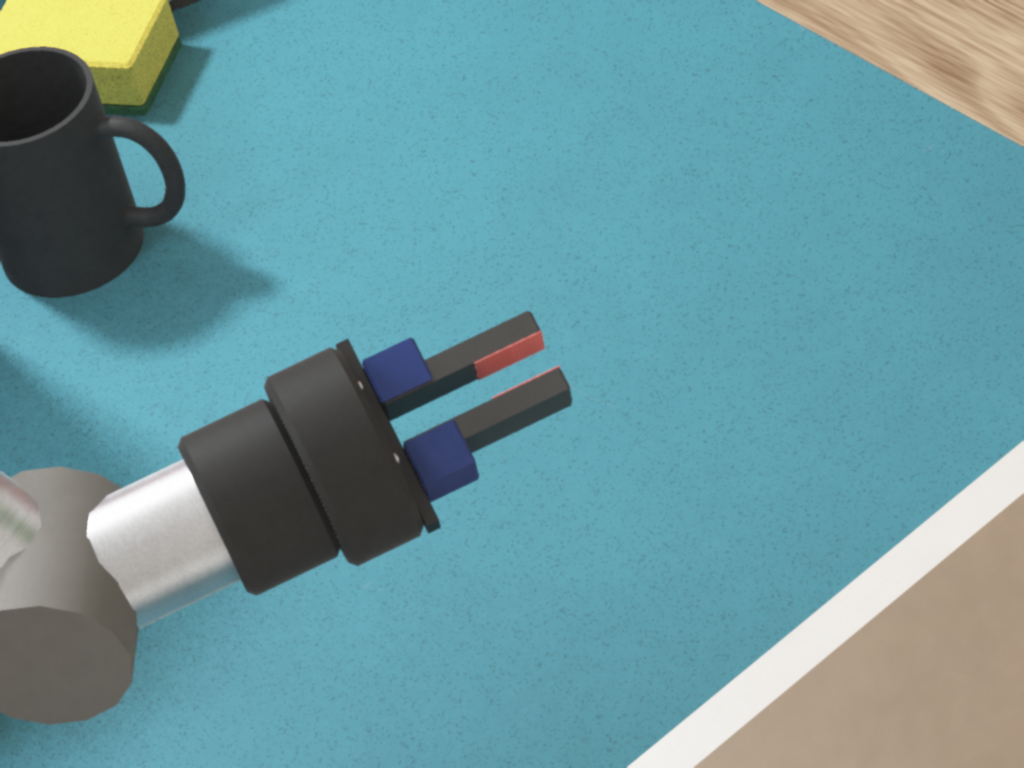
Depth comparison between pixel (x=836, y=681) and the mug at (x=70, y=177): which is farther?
mug at (x=70, y=177)

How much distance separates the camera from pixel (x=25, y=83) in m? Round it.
2.1

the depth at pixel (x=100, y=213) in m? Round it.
2.1

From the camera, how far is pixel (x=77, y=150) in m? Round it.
2.0

